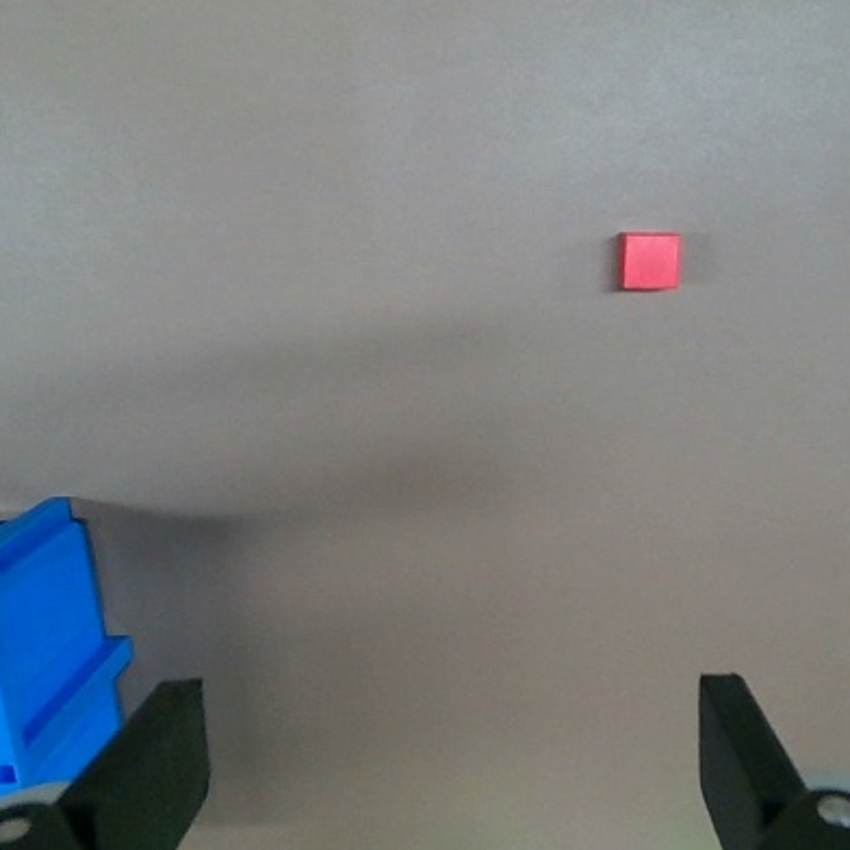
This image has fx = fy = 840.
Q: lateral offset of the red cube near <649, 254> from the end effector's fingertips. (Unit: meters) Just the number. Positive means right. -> +0.105
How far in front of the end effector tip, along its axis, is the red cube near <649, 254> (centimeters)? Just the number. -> 38.7
